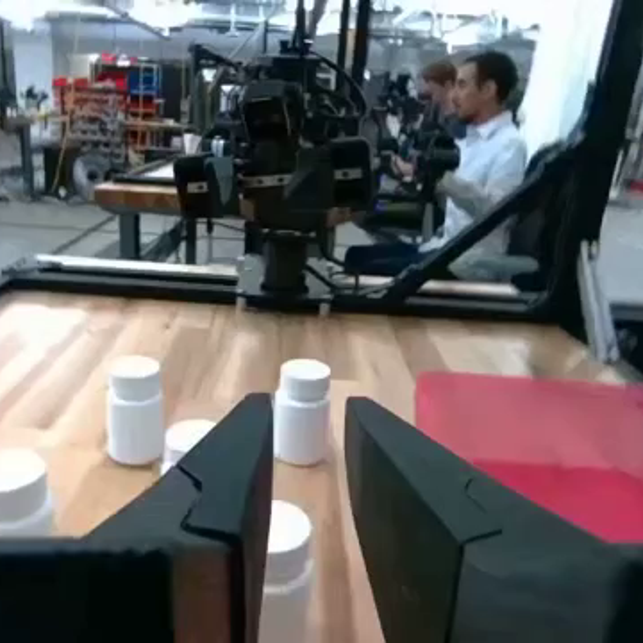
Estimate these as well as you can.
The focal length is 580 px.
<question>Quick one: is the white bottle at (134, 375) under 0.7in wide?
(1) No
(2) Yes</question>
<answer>1</answer>
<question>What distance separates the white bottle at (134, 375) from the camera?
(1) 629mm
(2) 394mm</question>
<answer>2</answer>
